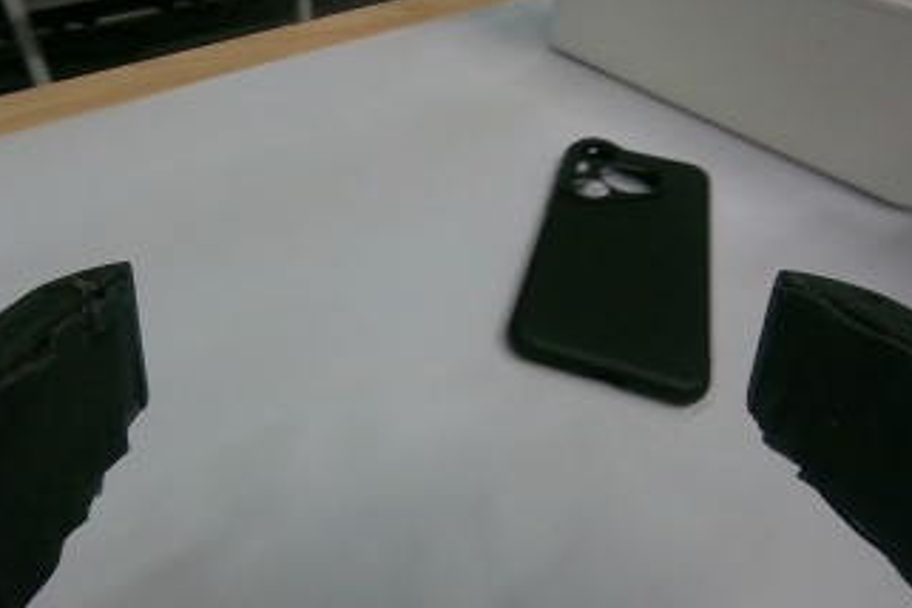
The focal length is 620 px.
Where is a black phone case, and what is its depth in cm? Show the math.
Position in the image: (612, 305)
Edges: (537, 241), (709, 292)
Size in pixels = sqrt((709 - 537)^2 + (292 - 241)^2) = 179 px
True size ≈ 7.5 cm
Distance from the camera = focal length * true size / size in pixels = 620 * 7.5 / 179 = 26.0 cm
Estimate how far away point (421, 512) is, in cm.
19.7
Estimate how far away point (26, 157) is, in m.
0.341
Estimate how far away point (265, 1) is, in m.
2.204
